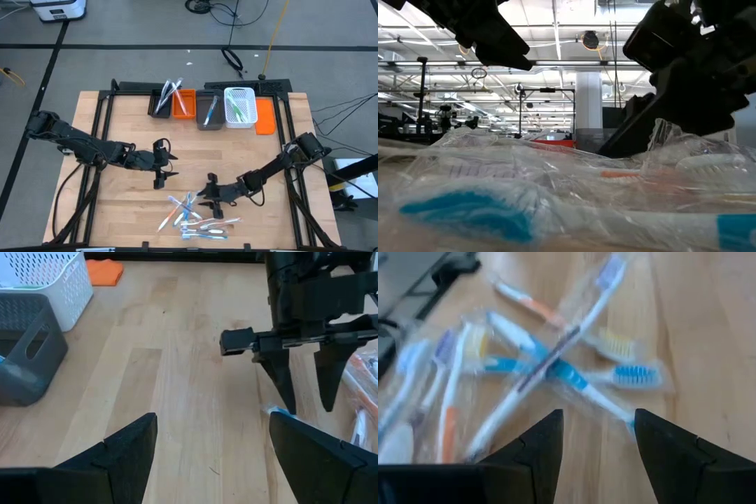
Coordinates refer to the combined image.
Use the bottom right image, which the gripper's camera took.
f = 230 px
The left/right gap between the gripper fingers and the toothbrushes at (556,365) measures 2.4 centimeters to the left.
The toothbrushes at (556,365) lies ahead of the gripper tips, along the gripper axis, by 5.5 centimeters.
The gripper's vertical error to the toothbrushes at (556,365), expressed in its own frame, is 0.9 centimeters up.
